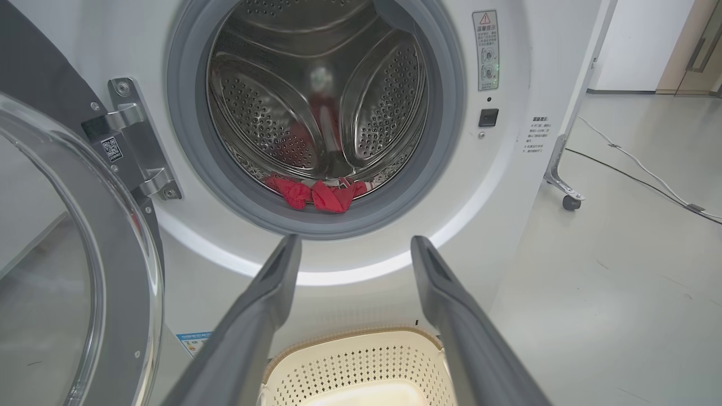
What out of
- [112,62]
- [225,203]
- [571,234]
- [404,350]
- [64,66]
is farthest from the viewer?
[571,234]

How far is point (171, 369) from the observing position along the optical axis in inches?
19.57

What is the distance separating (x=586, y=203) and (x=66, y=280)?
4.229 feet

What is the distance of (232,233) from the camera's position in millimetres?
359

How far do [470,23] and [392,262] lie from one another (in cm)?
30.9

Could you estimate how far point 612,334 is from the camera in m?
0.551

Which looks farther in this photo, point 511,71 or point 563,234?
point 563,234

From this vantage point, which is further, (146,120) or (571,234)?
(571,234)

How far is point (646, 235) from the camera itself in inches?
32.21

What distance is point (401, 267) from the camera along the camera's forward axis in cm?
40.4

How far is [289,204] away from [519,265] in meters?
0.636

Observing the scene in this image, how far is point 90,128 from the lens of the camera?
21.1 centimetres

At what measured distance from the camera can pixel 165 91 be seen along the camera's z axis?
26.1cm

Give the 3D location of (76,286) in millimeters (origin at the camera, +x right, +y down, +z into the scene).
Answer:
(-210, 63, 194)

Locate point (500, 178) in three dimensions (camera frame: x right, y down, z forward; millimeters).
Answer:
(175, -27, 342)

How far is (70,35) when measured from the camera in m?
0.209

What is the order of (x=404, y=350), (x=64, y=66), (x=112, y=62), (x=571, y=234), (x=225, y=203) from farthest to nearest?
(x=571, y=234)
(x=404, y=350)
(x=225, y=203)
(x=112, y=62)
(x=64, y=66)

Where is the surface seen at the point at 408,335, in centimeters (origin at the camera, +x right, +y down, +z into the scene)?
(7.4, 20.7, 42.1)

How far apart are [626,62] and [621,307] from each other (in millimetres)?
2857

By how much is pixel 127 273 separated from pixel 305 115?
0.477 m

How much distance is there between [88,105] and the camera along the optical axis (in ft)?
0.689

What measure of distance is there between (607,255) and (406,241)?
0.723m

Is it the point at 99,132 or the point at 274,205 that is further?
the point at 274,205
